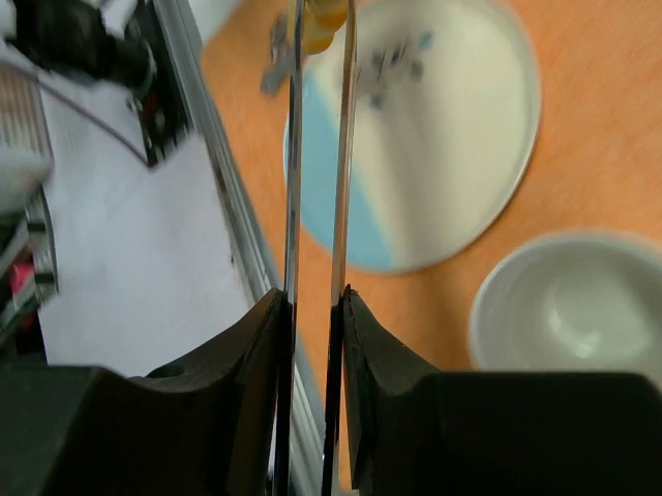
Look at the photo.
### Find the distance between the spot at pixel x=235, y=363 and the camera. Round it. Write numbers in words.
Eight centimetres.

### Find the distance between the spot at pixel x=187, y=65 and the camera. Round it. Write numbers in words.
Forty-seven centimetres.

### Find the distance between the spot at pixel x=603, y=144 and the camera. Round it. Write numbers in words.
Twenty-two centimetres.

